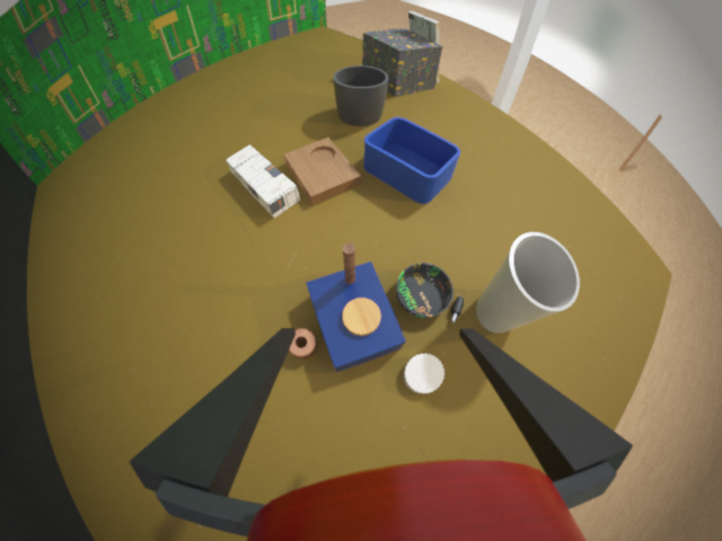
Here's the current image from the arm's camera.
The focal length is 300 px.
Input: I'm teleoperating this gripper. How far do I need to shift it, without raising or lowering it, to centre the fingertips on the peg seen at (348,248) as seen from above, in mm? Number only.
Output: 90
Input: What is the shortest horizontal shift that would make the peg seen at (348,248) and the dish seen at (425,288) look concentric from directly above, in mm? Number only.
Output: 82
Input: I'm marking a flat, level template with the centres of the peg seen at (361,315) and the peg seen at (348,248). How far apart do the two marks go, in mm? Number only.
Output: 42
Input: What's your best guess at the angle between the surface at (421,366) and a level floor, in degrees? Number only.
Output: 0
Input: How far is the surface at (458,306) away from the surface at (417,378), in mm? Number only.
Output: 93
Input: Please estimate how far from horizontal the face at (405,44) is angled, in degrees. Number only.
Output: 1
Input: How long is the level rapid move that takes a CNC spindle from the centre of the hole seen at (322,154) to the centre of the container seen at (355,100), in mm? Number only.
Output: 146
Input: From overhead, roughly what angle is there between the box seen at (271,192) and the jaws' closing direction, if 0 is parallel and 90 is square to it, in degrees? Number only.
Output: 46
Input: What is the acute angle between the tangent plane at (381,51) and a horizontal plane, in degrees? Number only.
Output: 90
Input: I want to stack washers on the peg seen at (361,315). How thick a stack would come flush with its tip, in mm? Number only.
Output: 7
